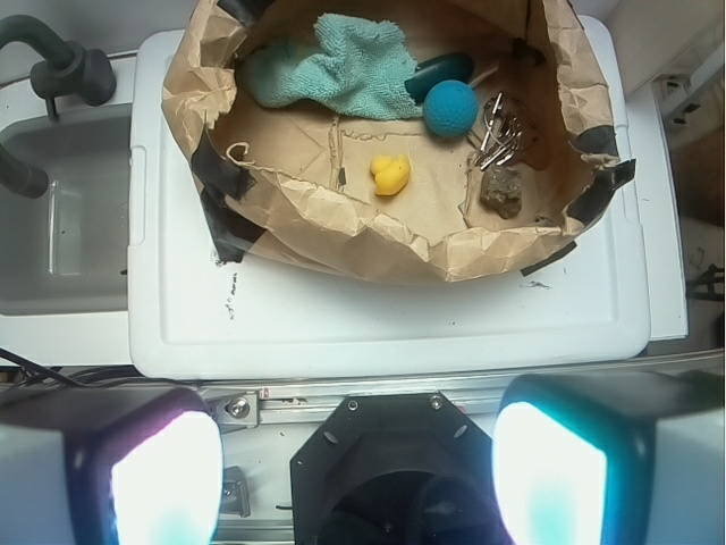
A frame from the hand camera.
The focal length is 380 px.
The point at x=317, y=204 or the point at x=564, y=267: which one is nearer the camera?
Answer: That's the point at x=317, y=204.
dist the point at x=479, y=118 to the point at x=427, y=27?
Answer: Around 88 millimeters, point to point.
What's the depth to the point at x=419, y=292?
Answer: About 305 millimeters.
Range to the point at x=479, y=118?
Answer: 302 millimeters.
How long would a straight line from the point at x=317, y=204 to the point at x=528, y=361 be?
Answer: Roughly 223 millimeters in a straight line.
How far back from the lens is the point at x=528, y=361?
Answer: About 301 millimeters from the camera.
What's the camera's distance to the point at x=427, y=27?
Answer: Its depth is about 300 millimeters.
